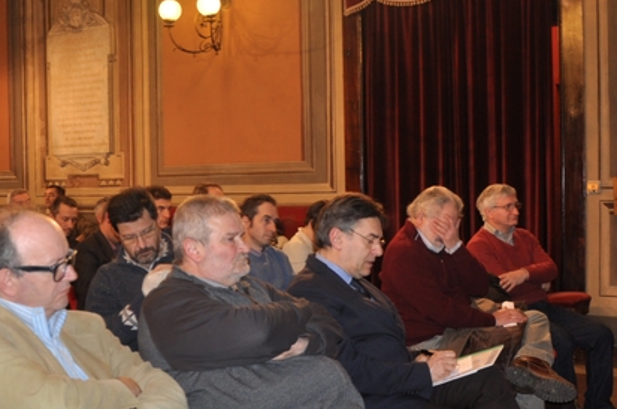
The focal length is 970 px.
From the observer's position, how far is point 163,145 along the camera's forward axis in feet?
31.0

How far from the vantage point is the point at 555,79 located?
8184 millimetres

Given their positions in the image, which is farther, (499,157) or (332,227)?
(499,157)

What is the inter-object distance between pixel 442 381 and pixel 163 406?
1.12 metres

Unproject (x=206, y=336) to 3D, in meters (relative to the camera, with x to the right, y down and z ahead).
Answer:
(-0.26, 0.34, 2.43)

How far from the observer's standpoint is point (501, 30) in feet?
25.9

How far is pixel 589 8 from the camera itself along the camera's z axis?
7.55 m

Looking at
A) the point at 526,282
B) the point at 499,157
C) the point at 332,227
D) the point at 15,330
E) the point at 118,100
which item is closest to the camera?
the point at 15,330

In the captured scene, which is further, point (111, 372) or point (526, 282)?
point (526, 282)

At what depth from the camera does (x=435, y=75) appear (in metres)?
8.18

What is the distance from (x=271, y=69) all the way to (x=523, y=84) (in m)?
2.28

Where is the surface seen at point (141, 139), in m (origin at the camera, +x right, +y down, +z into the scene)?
(-1.67, -0.65, 9.54)

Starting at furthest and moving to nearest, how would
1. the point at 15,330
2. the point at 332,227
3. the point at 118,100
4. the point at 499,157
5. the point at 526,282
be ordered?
1. the point at 118,100
2. the point at 499,157
3. the point at 526,282
4. the point at 332,227
5. the point at 15,330

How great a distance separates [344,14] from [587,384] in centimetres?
437

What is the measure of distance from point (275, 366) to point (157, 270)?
57 centimetres

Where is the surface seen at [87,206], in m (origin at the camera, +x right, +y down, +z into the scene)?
(-2.28, 0.02, 9.79)

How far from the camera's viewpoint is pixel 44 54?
33.3ft

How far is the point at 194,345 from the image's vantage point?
2442 millimetres

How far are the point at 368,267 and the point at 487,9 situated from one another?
17.1 feet

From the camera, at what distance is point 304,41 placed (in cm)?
865

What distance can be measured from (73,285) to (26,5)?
18.5ft

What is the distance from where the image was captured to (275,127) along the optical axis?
348 inches

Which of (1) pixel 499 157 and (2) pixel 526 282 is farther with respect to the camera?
(1) pixel 499 157
